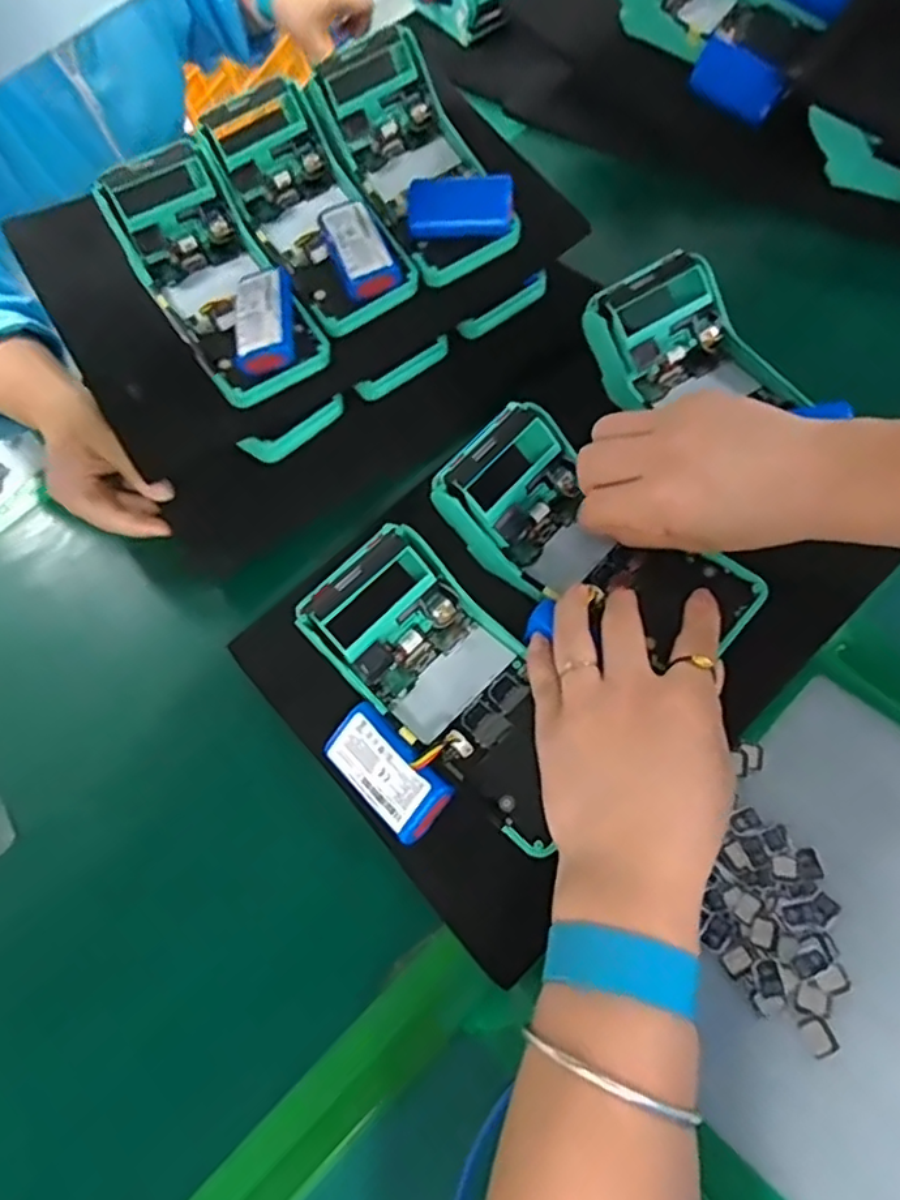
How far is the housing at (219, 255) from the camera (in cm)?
47.4
